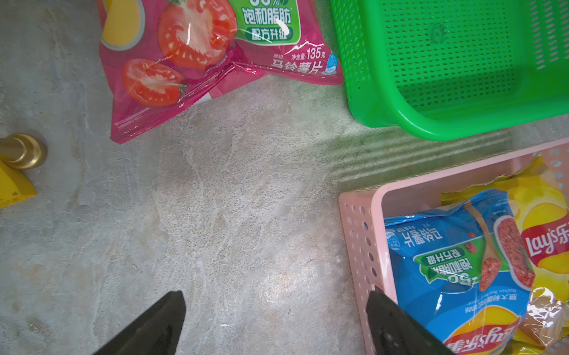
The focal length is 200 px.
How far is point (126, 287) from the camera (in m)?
0.200
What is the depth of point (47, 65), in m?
0.188
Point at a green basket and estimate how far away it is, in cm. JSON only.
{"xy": [455, 68], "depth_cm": 28.4}
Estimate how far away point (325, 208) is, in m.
0.244
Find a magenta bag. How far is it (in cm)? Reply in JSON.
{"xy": [180, 51], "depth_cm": 13.6}
